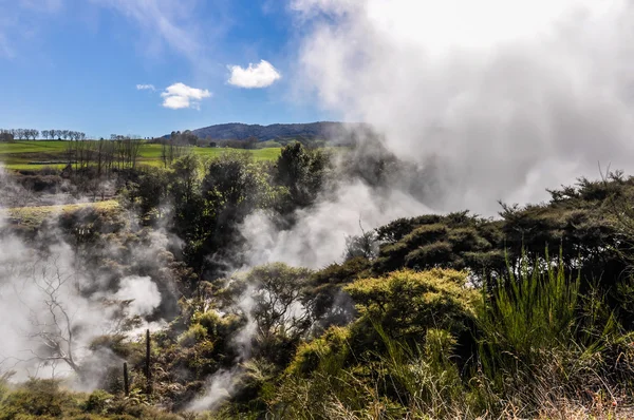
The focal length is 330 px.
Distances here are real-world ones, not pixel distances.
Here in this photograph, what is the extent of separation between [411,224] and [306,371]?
9.96m

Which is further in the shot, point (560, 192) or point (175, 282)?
point (175, 282)

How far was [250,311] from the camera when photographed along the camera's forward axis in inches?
592

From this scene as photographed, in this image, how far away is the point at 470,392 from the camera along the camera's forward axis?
2.09 metres

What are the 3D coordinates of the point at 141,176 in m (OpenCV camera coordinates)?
(-16.22, -3.07, 30.73)

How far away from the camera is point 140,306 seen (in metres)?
18.7

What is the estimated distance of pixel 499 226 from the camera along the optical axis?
548 inches

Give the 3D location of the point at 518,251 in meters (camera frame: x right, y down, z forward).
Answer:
(6.92, 1.43, 11.45)

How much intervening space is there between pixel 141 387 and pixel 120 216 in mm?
19064

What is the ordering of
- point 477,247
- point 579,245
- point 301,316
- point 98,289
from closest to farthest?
point 579,245, point 477,247, point 301,316, point 98,289

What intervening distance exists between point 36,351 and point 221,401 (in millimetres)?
9347

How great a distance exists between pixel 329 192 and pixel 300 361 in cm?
2294

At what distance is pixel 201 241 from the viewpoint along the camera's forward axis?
2708cm

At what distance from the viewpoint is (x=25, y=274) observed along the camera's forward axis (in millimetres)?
18344

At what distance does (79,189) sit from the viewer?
45656 mm

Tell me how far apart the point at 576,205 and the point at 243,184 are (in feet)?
78.0

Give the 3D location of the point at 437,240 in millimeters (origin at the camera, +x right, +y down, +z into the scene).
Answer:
(4887, 1216, 13461)

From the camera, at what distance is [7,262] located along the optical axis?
63.6 ft

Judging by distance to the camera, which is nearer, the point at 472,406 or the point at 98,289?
the point at 472,406

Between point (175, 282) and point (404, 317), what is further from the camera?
point (175, 282)

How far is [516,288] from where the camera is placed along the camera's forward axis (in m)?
1.81

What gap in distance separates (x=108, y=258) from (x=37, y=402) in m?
14.4

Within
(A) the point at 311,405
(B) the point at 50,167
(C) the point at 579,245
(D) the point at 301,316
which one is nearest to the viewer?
(A) the point at 311,405
